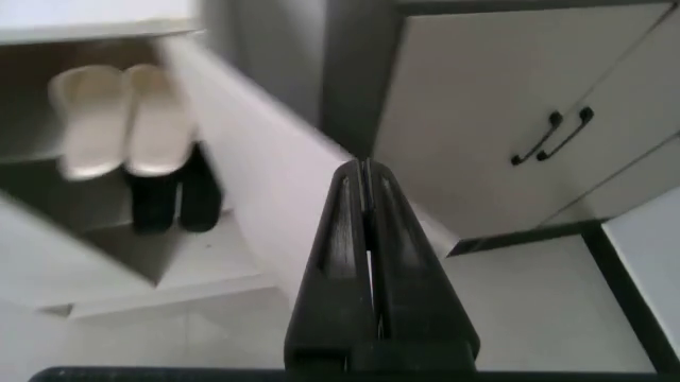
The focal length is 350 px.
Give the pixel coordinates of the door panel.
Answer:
(276, 180)

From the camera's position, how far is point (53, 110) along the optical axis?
0.49 m

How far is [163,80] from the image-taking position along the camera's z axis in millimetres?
495
